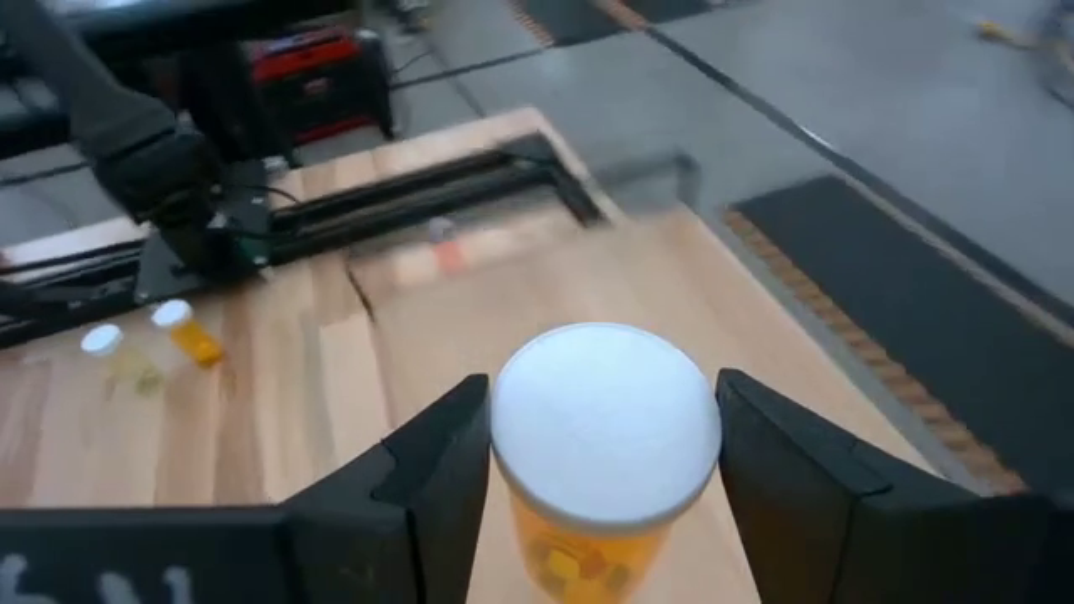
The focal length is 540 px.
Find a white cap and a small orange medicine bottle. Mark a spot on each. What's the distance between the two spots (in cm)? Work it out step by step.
White cap: pixel (606, 411), depth: about 10.3 cm
Small orange medicine bottle: pixel (173, 317), depth: about 43.3 cm
Difference in the image plane: about 31.0 cm
Depth difference = 43.3 - 10.3 = 33.0 cm
Distance = sqrt(difference in the image plane^2 + depth difference^2) = sqrt(31.0^2 + 33.0^2) = 45.3 cm
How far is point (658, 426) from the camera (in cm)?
10.1
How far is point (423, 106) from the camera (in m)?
2.567
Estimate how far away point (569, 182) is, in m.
0.582
